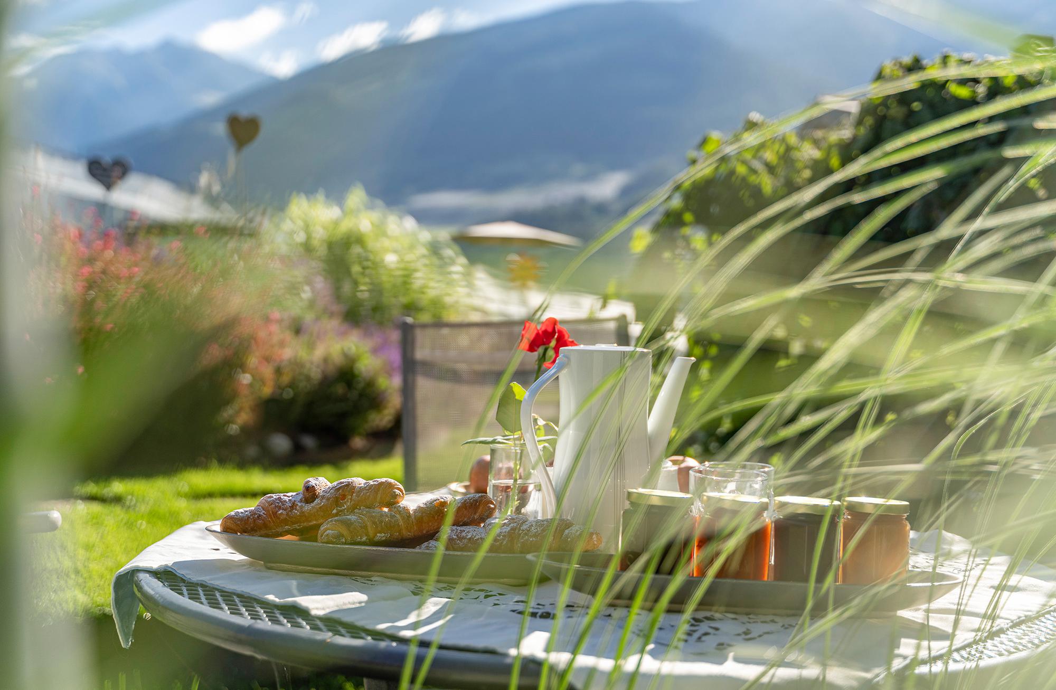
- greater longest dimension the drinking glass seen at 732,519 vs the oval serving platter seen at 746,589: the oval serving platter
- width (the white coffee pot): 0.175 meters
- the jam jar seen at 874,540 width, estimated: 0.056 meters
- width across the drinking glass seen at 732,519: 0.061 meters
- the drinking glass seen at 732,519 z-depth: 0.853 meters
